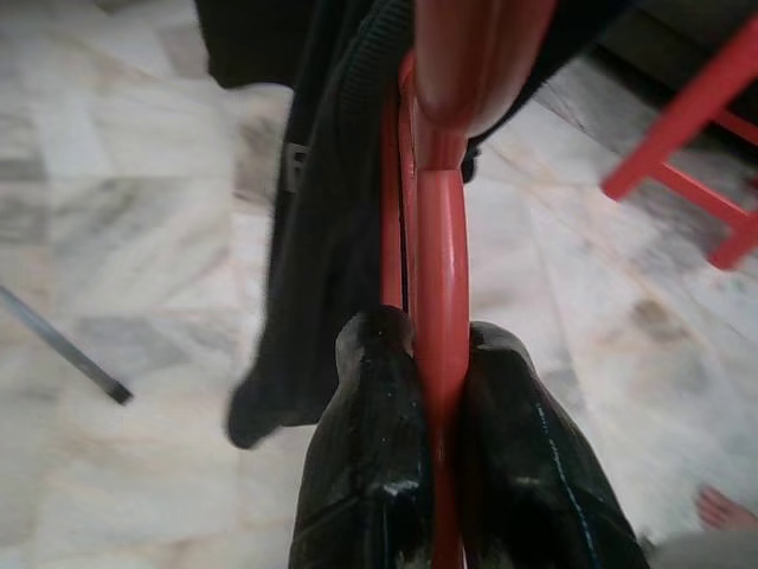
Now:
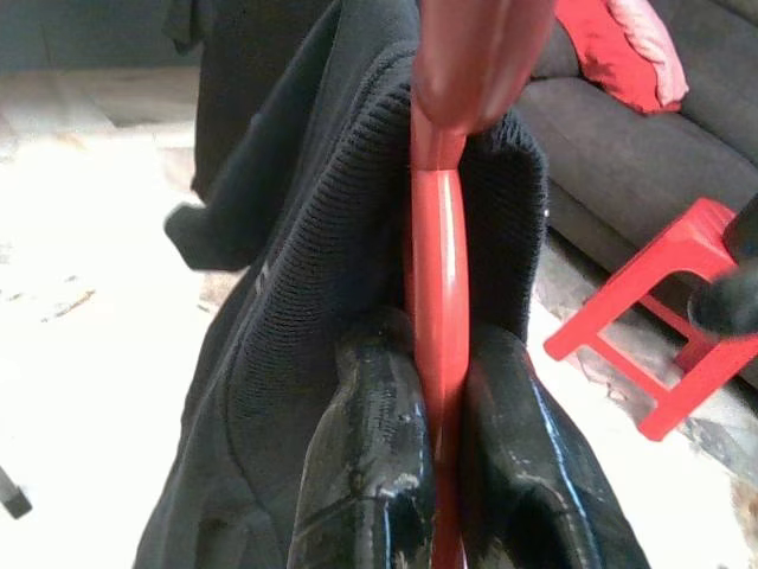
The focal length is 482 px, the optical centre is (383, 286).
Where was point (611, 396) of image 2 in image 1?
[678, 229]
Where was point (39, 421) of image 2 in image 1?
[117, 323]
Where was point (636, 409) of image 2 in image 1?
[706, 239]
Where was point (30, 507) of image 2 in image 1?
[133, 395]
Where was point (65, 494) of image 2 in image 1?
[157, 383]
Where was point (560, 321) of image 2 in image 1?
[618, 157]
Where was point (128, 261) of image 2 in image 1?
[158, 160]
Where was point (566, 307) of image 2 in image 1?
[625, 140]
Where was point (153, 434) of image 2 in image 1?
[220, 323]
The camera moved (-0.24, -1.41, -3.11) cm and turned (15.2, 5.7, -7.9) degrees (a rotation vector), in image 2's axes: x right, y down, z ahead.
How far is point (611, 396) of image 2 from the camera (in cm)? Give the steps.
Match in image 1: (678, 229)
Lens distortion: small
Without the rotation = (678, 229) rotated by (-15.2, -5.7, 7.9) degrees = (615, 394)
Shift in x = 615 − 611 = 4 px, too small to triangulate
Estimated depth ≈ 115.9 cm
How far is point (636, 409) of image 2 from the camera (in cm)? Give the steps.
Match in image 1: (706, 239)
Lens distortion: small
Without the rotation = (706, 239) rotated by (-15.2, -5.7, 7.9) degrees = (641, 407)
Shift in x = 641 − 636 = 5 px, too small to triangulate
Estimated depth ≈ 115.4 cm
